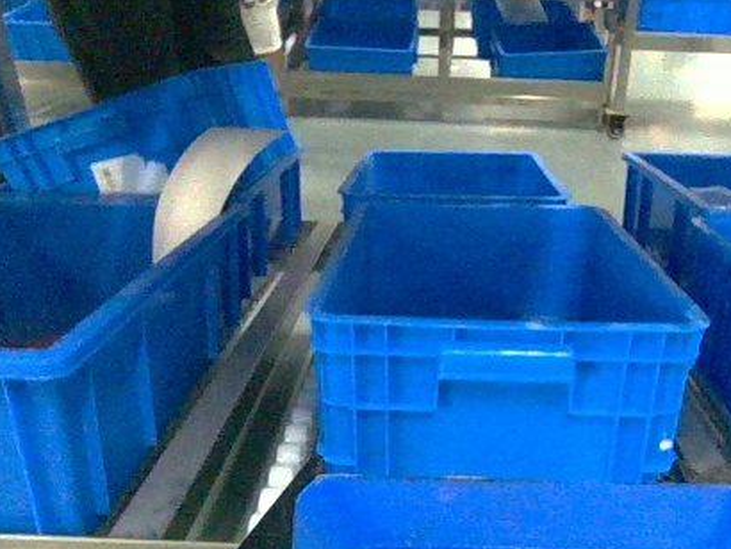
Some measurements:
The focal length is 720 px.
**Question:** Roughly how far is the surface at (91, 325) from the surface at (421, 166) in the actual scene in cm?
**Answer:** 89.8 centimetres.

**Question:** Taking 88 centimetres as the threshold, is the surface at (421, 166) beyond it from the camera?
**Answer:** Yes.

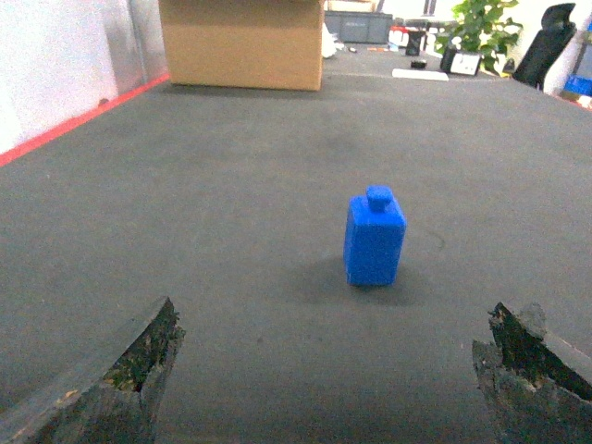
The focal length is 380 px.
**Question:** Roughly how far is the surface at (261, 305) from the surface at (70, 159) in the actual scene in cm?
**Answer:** 48.2 centimetres.

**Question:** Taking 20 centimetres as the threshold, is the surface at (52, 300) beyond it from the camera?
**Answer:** Yes.

